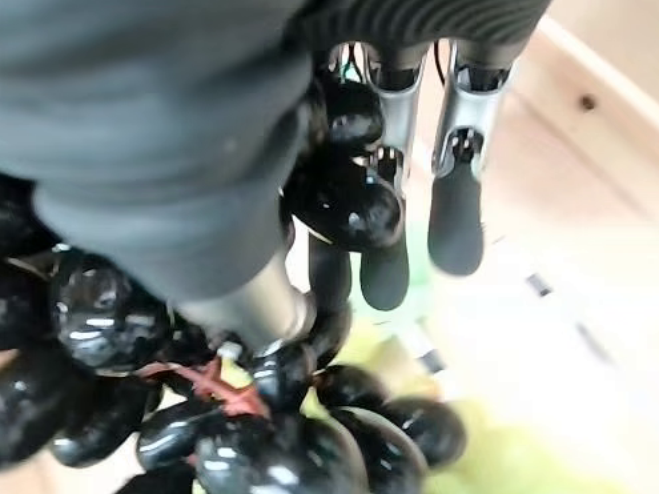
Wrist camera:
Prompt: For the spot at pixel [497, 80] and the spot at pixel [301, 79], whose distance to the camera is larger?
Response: spot at pixel [497, 80]

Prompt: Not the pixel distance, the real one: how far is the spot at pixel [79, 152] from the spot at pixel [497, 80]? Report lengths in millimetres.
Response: 122

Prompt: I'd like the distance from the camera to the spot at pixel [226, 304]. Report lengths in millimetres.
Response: 99

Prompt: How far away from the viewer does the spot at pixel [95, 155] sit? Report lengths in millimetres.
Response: 66

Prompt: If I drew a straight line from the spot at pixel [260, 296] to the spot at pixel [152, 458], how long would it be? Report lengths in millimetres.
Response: 71

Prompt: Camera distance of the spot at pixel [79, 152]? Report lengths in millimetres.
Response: 66

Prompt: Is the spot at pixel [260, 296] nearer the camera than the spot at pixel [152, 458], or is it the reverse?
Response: spot at pixel [260, 296]

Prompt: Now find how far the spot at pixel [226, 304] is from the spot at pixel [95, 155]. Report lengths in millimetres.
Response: 45

